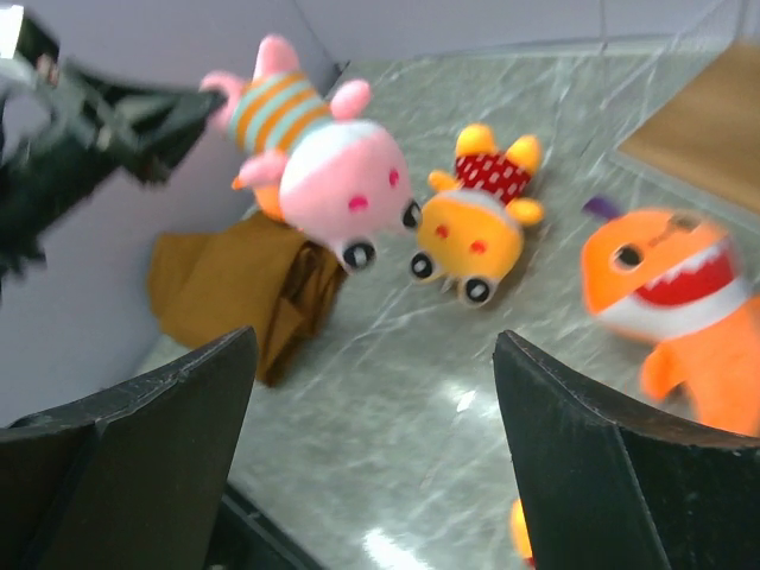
Compared with the jaws, the orange fish at column 666, row 285 is off to the right.
To be level with the yellow toy at column 470, row 240, the gripper must still advance 25.4 cm.
The left/right gap between the gripper fingers and the yellow toy at column 470, row 240 measures 8.5 cm to the right.
Seen from the wrist camera, the pink stuffed toy at column 325, row 169 is offset from the fingertips by 4.3 cm to the left.
